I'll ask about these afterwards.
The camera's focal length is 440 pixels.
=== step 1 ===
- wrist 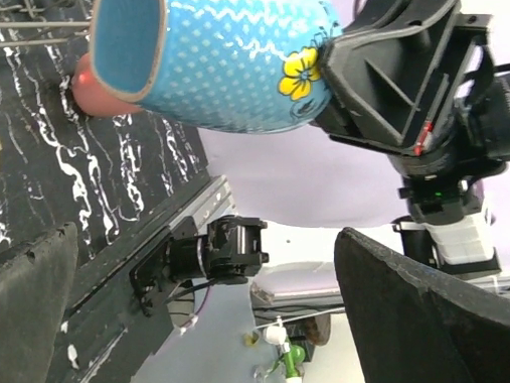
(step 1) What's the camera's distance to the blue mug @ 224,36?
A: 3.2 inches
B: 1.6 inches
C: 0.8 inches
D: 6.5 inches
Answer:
D
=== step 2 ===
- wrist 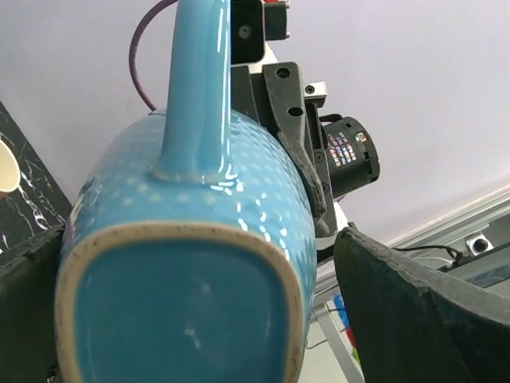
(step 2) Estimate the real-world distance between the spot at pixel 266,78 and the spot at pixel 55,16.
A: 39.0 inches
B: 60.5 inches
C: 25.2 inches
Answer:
C
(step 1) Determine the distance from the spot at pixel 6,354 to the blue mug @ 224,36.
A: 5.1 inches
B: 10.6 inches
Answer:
A
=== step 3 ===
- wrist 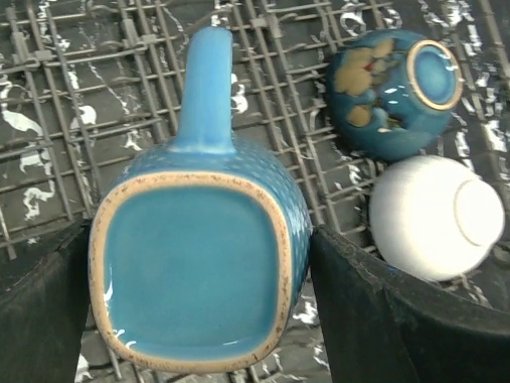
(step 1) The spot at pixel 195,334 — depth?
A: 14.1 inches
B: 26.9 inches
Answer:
B
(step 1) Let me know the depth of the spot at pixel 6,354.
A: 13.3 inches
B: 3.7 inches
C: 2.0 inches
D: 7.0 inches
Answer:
B
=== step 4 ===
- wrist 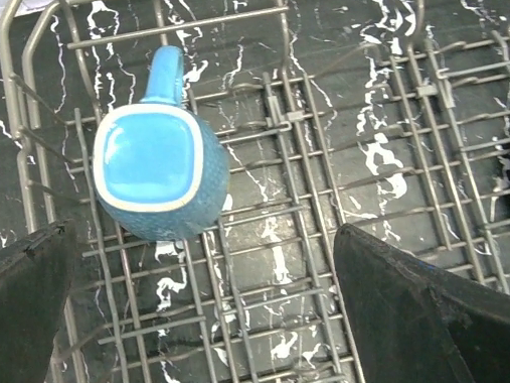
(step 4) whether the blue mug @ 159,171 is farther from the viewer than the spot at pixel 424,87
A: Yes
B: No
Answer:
B
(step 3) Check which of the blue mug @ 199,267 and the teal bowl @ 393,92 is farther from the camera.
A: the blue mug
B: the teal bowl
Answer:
B
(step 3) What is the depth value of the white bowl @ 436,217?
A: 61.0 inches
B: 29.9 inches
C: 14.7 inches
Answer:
C
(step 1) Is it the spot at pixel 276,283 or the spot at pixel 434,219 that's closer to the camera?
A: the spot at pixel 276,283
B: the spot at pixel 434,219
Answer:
B
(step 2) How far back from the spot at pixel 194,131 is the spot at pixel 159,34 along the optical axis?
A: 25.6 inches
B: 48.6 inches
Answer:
A
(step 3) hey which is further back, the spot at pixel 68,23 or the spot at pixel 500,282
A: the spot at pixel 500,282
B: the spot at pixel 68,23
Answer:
A
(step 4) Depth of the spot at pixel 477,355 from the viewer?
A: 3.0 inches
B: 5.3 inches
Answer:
A
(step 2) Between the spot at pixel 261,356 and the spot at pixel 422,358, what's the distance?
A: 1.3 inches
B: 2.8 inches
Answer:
A
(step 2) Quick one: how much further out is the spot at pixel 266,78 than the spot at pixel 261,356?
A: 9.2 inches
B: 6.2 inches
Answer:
B
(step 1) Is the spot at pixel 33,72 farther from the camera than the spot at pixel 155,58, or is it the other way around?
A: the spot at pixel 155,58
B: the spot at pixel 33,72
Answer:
B
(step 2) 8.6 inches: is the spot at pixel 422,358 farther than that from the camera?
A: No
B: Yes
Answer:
A
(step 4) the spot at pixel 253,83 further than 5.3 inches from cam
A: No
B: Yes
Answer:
B
